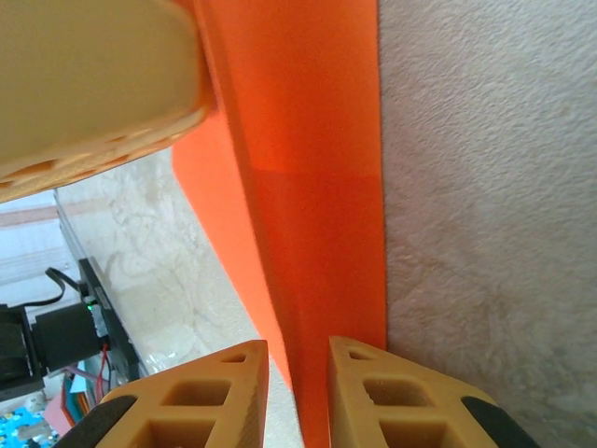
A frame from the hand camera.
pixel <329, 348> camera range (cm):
8.6
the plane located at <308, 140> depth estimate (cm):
8.0
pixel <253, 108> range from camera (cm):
8.1
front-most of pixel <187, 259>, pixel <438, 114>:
pixel <438, 114>
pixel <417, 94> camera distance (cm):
7.2
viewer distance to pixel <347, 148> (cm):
7.9
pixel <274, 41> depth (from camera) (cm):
7.7
